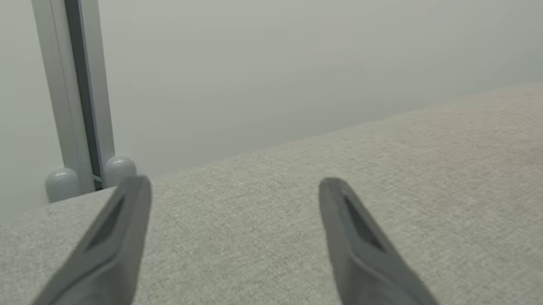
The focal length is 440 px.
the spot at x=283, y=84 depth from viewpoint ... 25.3 in
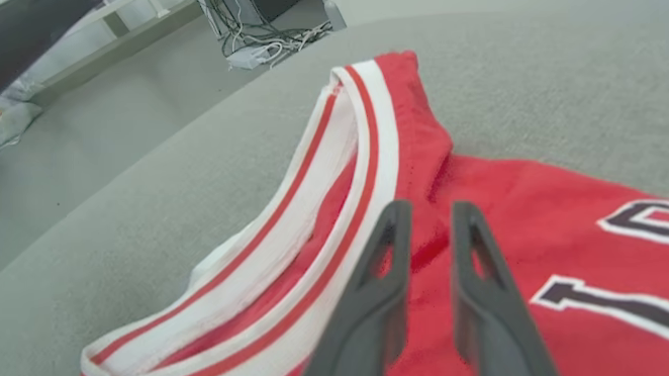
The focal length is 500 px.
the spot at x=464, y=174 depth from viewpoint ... 6.9 in
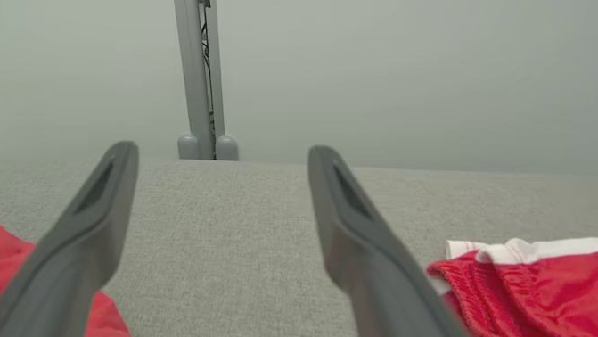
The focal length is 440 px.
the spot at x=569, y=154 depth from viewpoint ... 28.4 in
